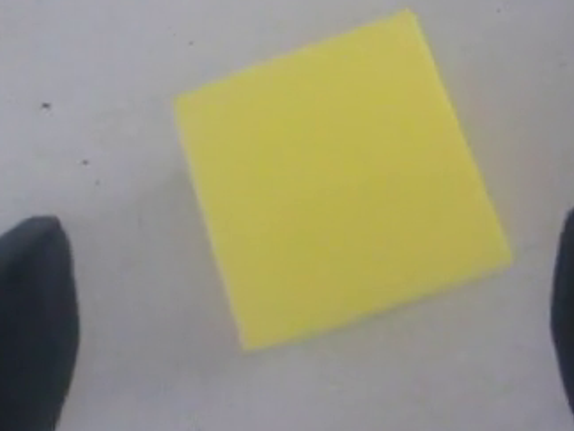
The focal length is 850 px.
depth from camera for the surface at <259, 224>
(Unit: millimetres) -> I'd estimate 190 mm.
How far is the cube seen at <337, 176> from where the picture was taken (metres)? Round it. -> That's 0.19 m.
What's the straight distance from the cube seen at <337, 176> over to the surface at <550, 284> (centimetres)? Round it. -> They're about 8 cm apart.
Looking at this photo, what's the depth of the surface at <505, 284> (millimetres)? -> About 239 mm from the camera.
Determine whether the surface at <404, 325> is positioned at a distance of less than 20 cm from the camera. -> no
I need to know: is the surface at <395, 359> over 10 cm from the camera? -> yes
